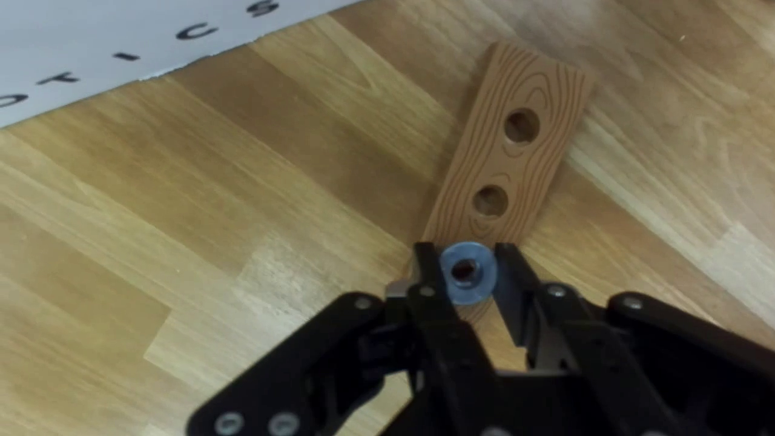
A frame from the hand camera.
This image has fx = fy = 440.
How long is it, the wooden block? Give it in millimeters. Leave out the unit.
Answer:
74
Teleop here, how wide is the wooden block so I can set the jaws? Give it in millimeters. Leave out the unit.
Answer:
40
Give an estimate of the distance between the nut seen at x=485, y=272 and the wooden block seen at x=507, y=163. Give it in millimeters. Leave out the unit.
Answer:
43
